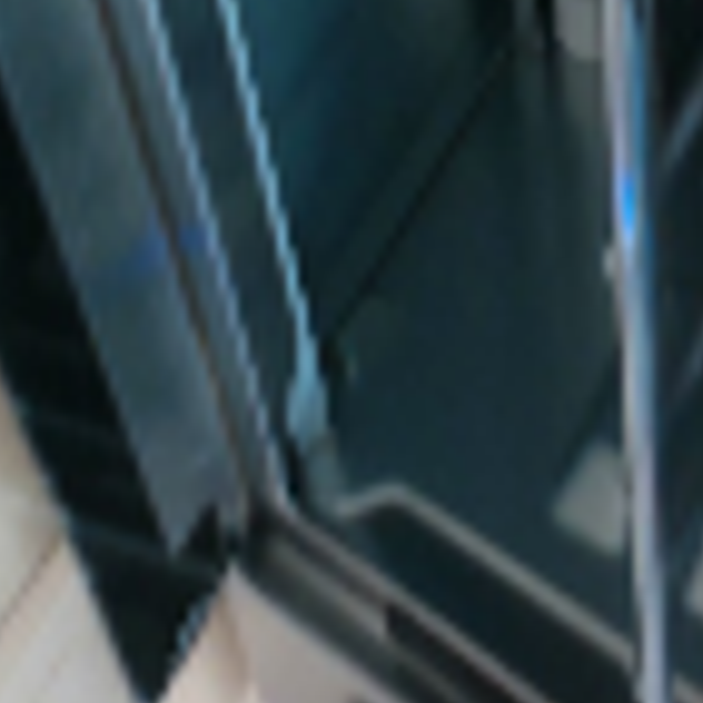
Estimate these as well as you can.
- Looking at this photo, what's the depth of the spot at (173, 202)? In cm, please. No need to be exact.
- 16 cm.
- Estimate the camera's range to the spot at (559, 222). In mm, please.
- 206 mm.
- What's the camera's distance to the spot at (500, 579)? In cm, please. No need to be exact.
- 18 cm.
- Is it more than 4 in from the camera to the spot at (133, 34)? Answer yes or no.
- Yes.
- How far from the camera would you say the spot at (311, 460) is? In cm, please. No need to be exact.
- 19 cm.
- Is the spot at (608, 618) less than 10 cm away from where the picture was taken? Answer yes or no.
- No.
